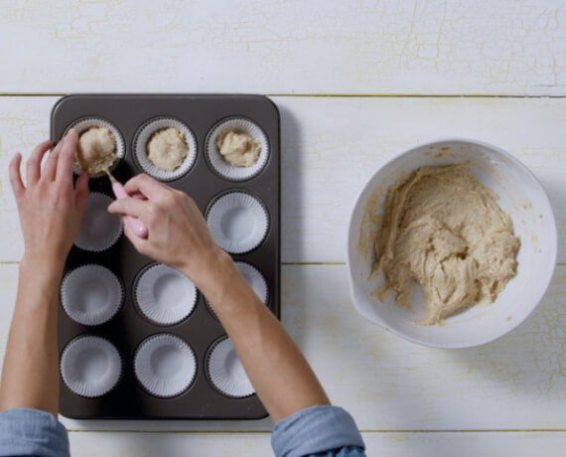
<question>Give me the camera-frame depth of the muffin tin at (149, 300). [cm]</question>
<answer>The depth is 93.4 centimetres.</answer>
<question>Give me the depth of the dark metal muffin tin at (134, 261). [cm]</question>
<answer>The depth is 93.0 centimetres.</answer>
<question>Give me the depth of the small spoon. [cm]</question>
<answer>The depth is 82.2 centimetres.</answer>
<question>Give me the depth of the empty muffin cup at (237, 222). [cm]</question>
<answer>The depth is 94.7 centimetres.</answer>
